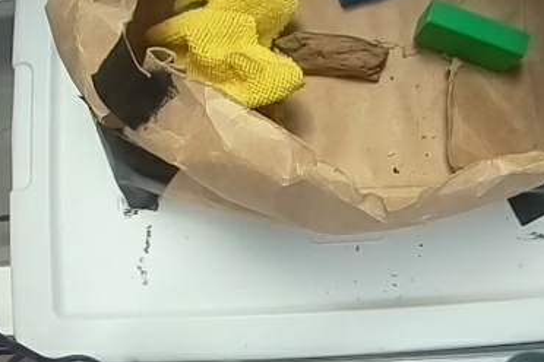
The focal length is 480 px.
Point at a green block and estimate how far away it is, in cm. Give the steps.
Location: (452, 31)
Opposite edges: (420, 19), (524, 54)
Size in pixels = √((524 − 420)² + (54 − 19)²) = 110 px
Actual size ≈ 6.2 cm
Depth = focal length × actual size ÷ size in pixels = 480 × 6.2 ÷ 110 = 27.1 cm
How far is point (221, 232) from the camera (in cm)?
28.8
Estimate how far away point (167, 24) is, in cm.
24.2
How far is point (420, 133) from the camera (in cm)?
29.1
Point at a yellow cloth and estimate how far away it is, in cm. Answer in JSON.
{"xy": [221, 40], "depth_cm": 24.2}
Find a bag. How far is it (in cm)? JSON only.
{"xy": [445, 137], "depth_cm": 29.0}
